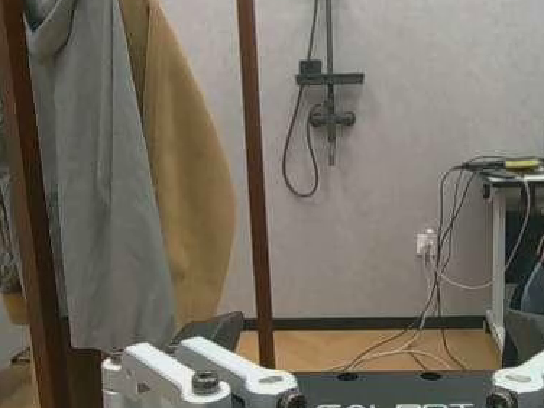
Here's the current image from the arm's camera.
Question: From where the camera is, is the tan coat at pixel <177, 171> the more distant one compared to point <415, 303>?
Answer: no

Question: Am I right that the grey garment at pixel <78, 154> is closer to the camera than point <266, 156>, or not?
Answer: yes

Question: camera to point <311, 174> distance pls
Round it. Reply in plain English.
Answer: Looks like 203 cm.

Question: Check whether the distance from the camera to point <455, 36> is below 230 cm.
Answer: yes

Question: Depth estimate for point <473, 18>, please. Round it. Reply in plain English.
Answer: 182 cm or so.

